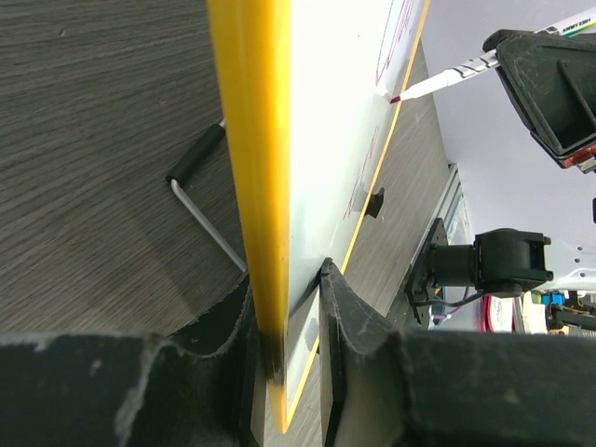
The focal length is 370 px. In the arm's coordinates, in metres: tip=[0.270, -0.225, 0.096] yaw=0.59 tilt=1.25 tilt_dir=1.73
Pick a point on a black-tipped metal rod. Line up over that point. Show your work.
Black-tipped metal rod: pixel (196, 158)
Spot straight below the gripper: (168, 274)
Error right in the image ≈ 0.012 m
Error up in the image ≈ 0.069 m
Image right, in the arm's axes = (cos(yaw), sin(yaw)) = (cos(0.59), sin(0.59)) = (0.831, 0.556)
Image up, in the arm's axes = (-sin(yaw), cos(yaw)) = (-0.556, 0.831)
Move = error right · image right + error up · image up = 0.012 · (0.831, 0.556) + 0.069 · (-0.556, 0.831) = (-0.028, 0.064) m
Goal = tip + move = (0.270, -0.225) + (-0.028, 0.064) = (0.242, -0.161) m
Distance to move = √((-0.028)² + 0.064²) = 0.070 m
Lined up already (within 0.02 m)? 0.070 ≥ 0.02, so no
